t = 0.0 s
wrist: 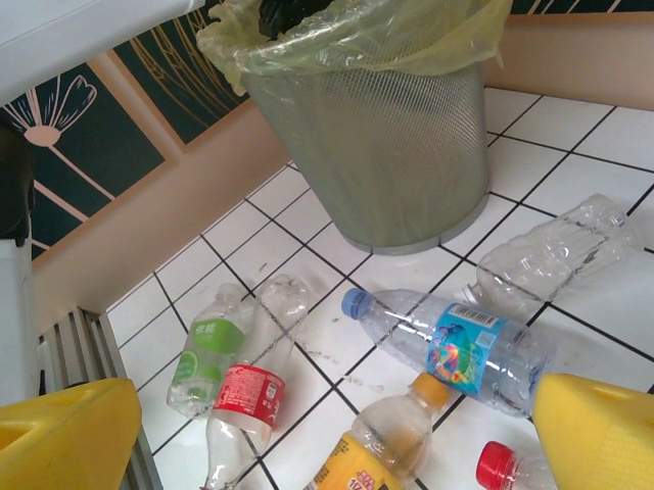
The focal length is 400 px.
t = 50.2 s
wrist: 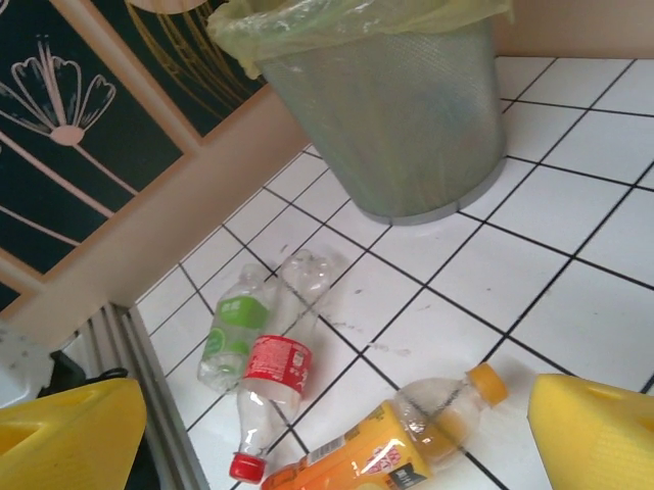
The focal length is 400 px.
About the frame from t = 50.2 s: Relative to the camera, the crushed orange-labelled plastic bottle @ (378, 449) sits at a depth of 11.2 inches.
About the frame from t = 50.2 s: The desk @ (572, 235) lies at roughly 15.2 inches from the camera.
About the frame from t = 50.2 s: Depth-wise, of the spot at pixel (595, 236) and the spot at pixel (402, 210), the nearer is the spot at pixel (595, 236).
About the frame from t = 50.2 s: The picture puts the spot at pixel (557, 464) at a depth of 3.2 inches.
